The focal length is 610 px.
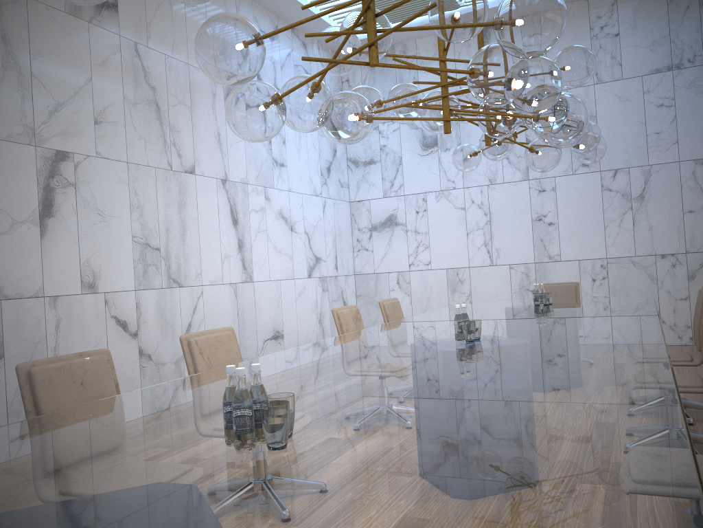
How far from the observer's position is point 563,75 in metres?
4.10

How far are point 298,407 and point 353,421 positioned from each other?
312 millimetres

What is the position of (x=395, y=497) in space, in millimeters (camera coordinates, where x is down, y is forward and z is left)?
(453, 1184, -85)

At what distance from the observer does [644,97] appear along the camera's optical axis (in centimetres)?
847

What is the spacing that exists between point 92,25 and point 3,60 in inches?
42.6

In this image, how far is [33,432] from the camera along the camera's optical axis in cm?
195

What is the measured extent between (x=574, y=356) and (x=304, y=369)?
4.07ft

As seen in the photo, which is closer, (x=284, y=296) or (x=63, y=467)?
(x=63, y=467)

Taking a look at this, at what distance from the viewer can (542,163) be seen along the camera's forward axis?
15.5 ft

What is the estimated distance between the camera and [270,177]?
824 cm

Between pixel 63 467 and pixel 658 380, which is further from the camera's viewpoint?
pixel 658 380

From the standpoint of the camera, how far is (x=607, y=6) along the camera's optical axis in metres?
8.66

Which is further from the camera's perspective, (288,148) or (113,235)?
(288,148)

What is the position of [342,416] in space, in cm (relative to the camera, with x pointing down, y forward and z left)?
(47, 189, 3)

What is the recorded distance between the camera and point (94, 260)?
18.1 ft

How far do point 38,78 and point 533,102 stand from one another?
13.8ft

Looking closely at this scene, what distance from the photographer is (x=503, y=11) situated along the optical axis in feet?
7.83

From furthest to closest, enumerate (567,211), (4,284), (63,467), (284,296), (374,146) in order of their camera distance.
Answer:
(374,146), (567,211), (284,296), (4,284), (63,467)

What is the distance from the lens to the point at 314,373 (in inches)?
108

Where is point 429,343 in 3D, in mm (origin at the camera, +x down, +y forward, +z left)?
(467, 3584, -459)

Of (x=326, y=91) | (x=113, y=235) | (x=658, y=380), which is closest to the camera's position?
(x=658, y=380)

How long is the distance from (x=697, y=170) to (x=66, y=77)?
304 inches

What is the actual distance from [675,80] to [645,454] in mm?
8438
